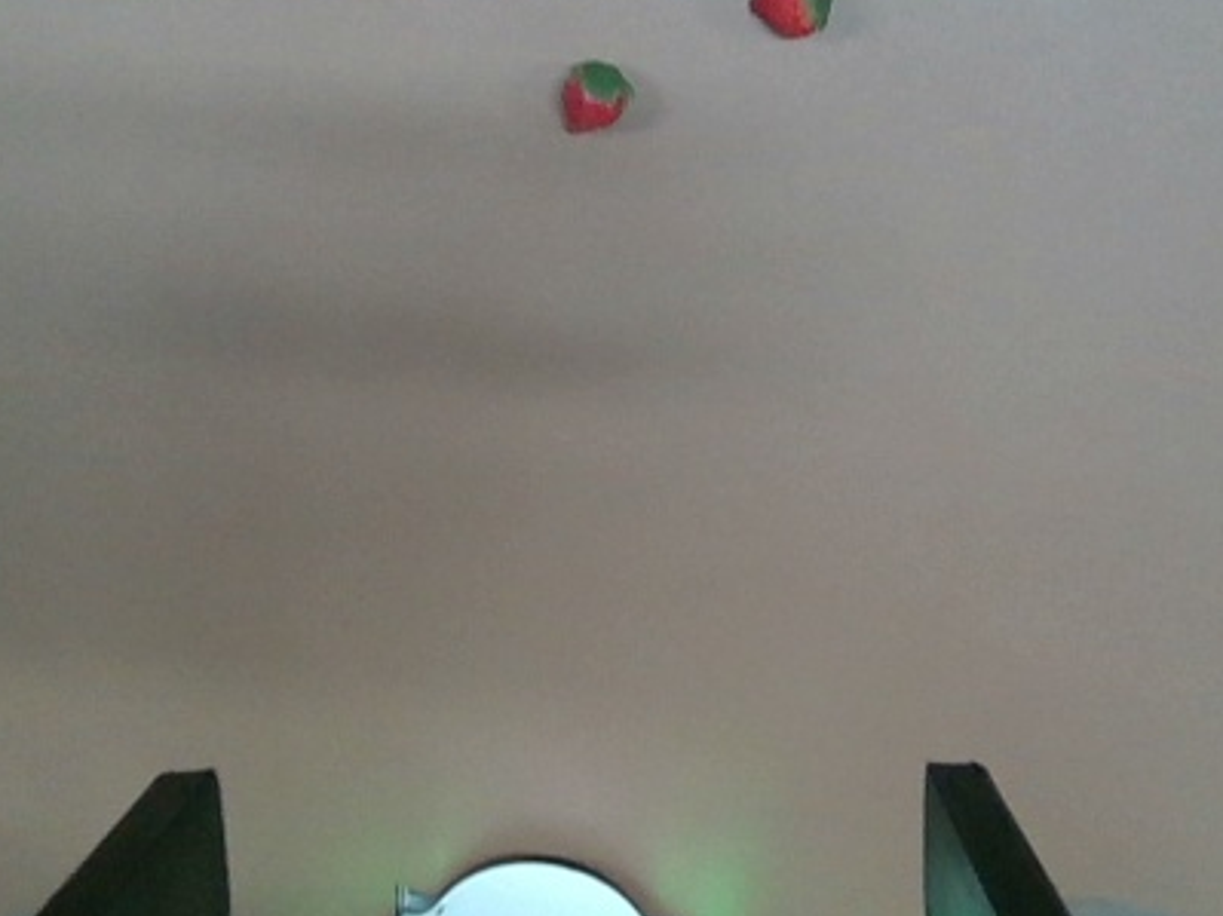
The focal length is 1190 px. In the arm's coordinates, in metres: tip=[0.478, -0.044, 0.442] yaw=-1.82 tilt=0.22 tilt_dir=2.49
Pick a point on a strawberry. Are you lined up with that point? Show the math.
Strawberry: pixel (792, 1)
Going straight down, the gripper lands at: (702, 185)
Error right in the picture ≈ 0.042 m
Error up in the picture ≈ 0.089 m
Picture right, in the arm's axes = (cos(yaw), sin(yaw)) = (cos(-1.82), sin(-1.82)) = (-0.247, -0.969)
Picture up, in the arm's axes = (-sin(yaw), cos(yaw)) = (0.969, -0.247)
Move = error right * picture right + error up * picture up = 0.042 * (-0.247, -0.969) + 0.089 * (0.969, -0.247) = (0.076, -0.063) m
New position = tip + move = (0.478, -0.044) + (0.076, -0.063) = (0.554, -0.107) m
Length of the move = sqrt(0.076^2 + (-0.063)^2) = 0.099 m
Lined up (within 0.02 m)? 0.099 >= 0.02, so no
